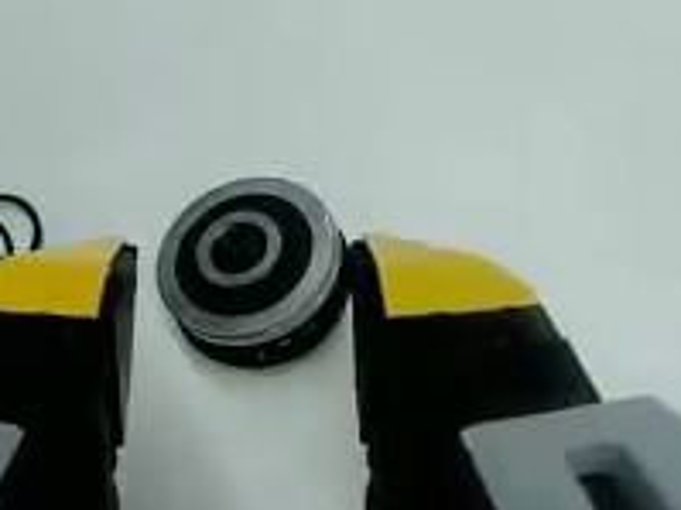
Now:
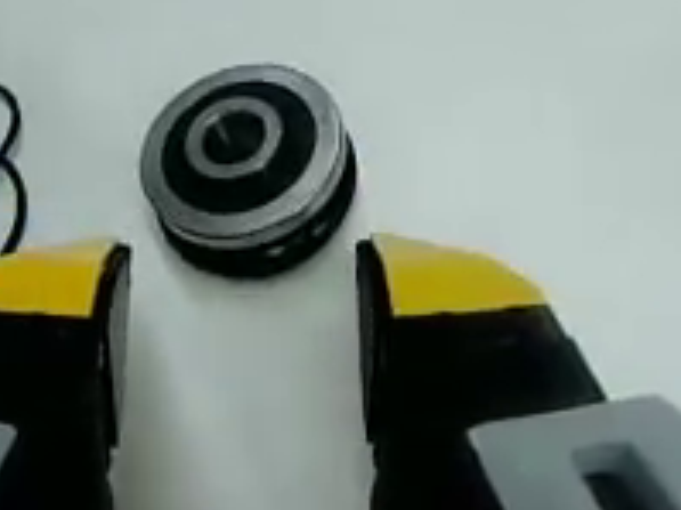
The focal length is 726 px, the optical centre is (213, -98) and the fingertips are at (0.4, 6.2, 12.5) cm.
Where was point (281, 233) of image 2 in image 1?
[285, 331]
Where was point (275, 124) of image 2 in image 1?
[276, 236]
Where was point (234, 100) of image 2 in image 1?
[239, 214]
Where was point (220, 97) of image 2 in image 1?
[226, 210]
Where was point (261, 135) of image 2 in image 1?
[264, 245]
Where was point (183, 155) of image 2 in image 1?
[194, 264]
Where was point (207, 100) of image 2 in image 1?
[214, 213]
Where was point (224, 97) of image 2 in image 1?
[229, 210]
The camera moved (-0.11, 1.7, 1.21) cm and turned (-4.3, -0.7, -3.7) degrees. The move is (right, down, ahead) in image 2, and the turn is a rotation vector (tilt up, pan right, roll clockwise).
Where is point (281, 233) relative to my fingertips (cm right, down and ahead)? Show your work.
Same point in image 1: (285, 331)
Lens distortion: too large to triangulate
Depth by eye ≈ 12.0 cm
Right of the camera ≈ 1.2 cm
Down from the camera ≈ 5.9 cm
Offset = (right, down, depth) − fingertips = (1.2, 5.9, 12.0) − (0.4, 6.2, 12.5) = (0.8, -0.3, -0.5) cm
If I closed now, would that point be between the fingertips? yes
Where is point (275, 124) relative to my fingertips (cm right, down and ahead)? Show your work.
Same point in image 1: (276, 236)
Lens distortion: too large to triangulate
Depth by eye ≈ 13.2 cm
Right of the camera ≈ 1.2 cm
Down from the camera ≈ 4.2 cm
Offset = (right, down, depth) − fingertips = (1.2, 4.2, 13.2) − (0.4, 6.2, 12.5) = (0.8, -2.0, 0.7) cm
If I closed now, would that point be between the fingertips? no
